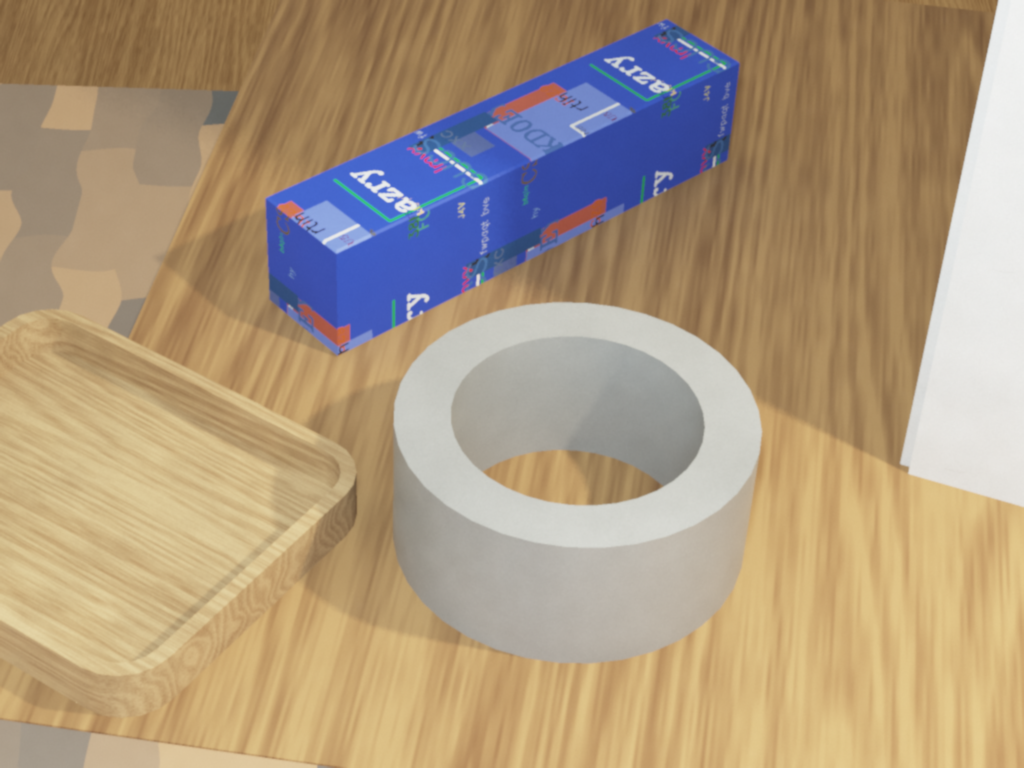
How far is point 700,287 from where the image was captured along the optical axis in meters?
0.777

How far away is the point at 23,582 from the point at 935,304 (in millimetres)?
289

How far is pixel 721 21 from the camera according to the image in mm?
916

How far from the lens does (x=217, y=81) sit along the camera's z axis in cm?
220.4

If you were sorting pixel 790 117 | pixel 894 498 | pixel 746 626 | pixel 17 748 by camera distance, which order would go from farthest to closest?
pixel 790 117, pixel 894 498, pixel 746 626, pixel 17 748

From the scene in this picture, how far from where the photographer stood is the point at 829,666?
2.106ft

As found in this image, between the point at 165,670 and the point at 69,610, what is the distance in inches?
1.84

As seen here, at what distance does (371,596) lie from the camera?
0.656 metres

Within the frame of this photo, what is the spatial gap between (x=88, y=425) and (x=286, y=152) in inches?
6.69

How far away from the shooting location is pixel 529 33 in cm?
90.2

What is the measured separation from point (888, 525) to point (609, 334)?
0.353 feet

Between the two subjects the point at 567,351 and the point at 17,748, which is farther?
the point at 567,351

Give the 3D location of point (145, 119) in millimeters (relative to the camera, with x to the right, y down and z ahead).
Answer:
(-142, -103, 845)

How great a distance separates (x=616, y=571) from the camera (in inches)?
24.22

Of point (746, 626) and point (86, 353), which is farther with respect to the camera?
point (86, 353)

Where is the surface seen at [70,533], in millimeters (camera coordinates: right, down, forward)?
(-135, 46, 667)

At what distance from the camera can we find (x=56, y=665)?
615 mm
